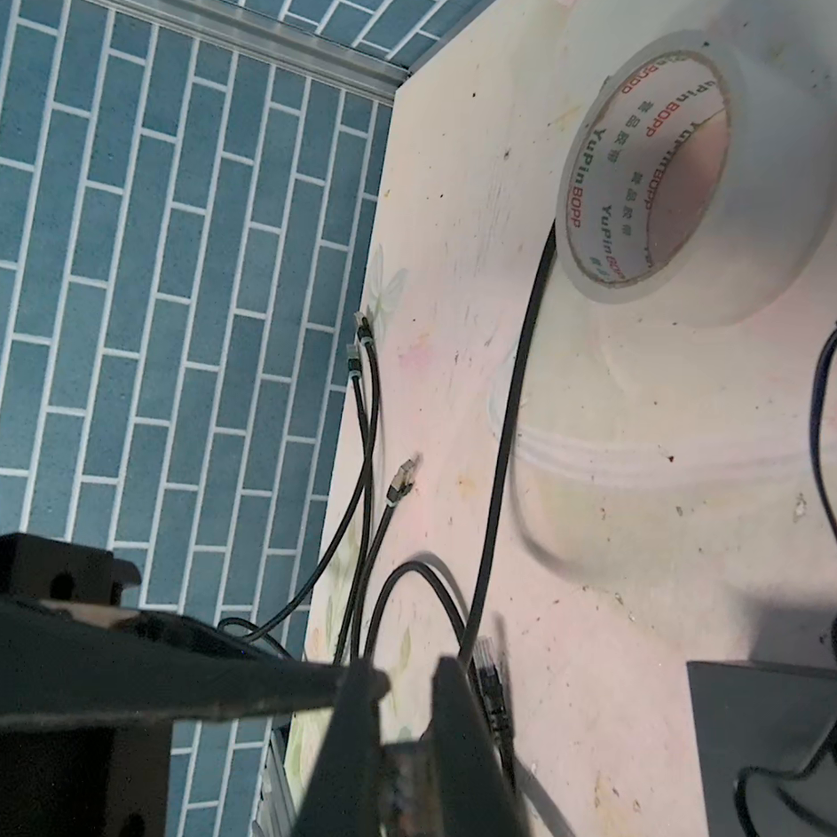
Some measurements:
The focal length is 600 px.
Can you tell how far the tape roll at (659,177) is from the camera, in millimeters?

269 millimeters.

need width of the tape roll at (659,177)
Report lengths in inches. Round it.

Maybe 4 inches.

